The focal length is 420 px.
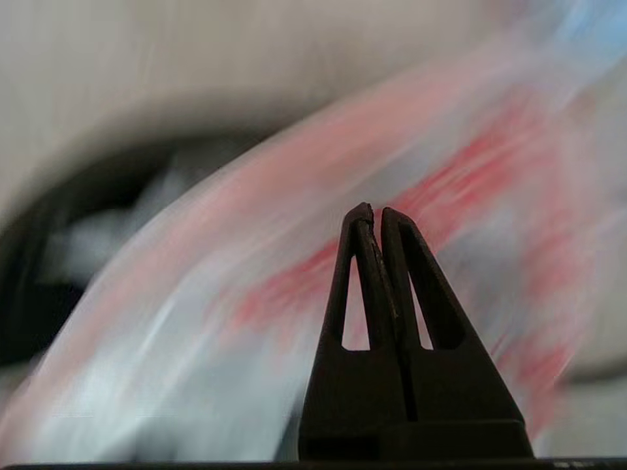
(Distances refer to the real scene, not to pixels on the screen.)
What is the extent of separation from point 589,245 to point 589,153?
0.324 feet

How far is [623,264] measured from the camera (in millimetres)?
416

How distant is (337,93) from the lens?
37.5 centimetres

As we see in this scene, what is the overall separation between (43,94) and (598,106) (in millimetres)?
543

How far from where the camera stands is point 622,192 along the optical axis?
387 millimetres

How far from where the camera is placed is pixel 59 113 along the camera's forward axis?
1.494ft

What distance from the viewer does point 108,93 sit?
16.82 inches

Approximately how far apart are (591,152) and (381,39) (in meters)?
0.224

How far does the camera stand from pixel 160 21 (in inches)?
15.03

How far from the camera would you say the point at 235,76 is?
15.23 inches

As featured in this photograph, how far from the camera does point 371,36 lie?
34.9cm

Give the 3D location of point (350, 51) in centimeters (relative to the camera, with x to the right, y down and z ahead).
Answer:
(3.2, -15.6, 35.8)

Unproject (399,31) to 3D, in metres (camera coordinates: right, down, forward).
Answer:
(0.071, -0.168, 0.343)

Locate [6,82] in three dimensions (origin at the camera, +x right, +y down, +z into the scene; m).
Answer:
(-0.316, -0.157, 0.459)

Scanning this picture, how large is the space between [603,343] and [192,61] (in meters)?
0.530

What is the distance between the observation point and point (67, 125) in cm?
45.7

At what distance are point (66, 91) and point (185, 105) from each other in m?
0.135
